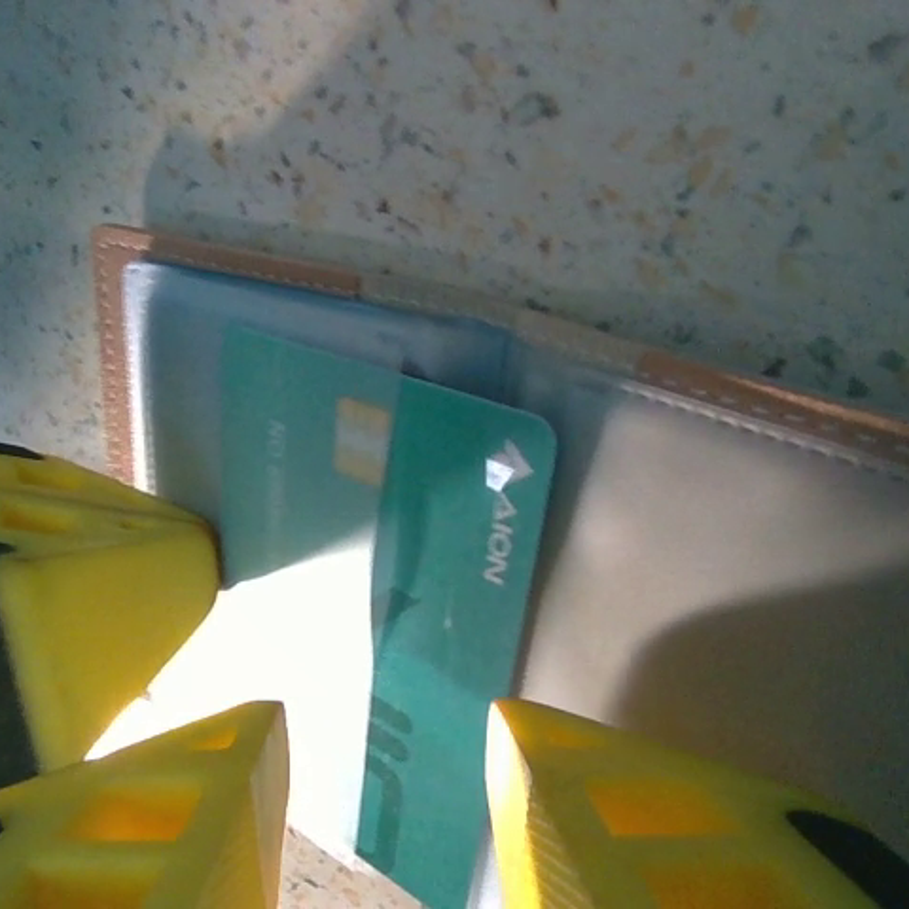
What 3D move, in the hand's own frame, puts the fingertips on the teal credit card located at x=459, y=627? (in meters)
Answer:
0.010 m right, 0.005 m up and 0.016 m forward.
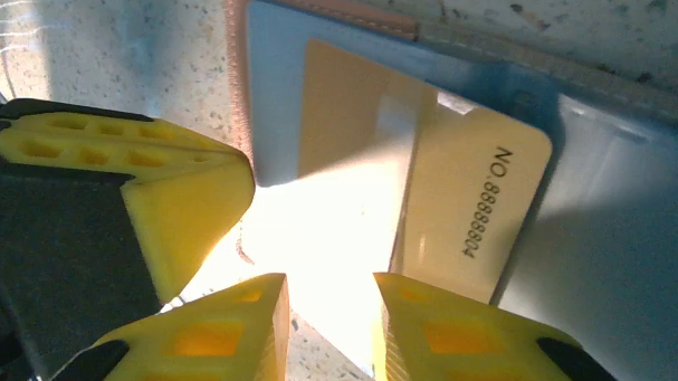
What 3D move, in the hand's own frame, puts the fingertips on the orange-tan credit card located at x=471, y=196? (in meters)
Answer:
0.026 m right, 0.027 m up and 0.003 m back.
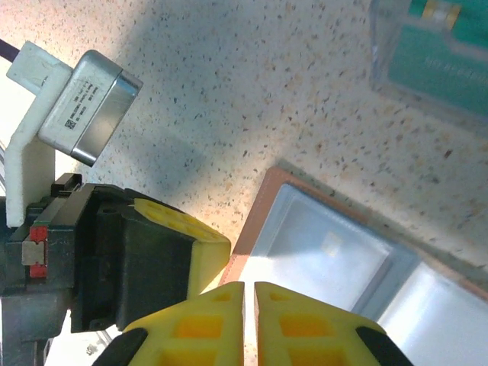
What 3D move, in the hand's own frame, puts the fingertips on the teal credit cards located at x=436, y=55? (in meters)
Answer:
0.068 m right, 0.067 m up and 0.050 m forward.
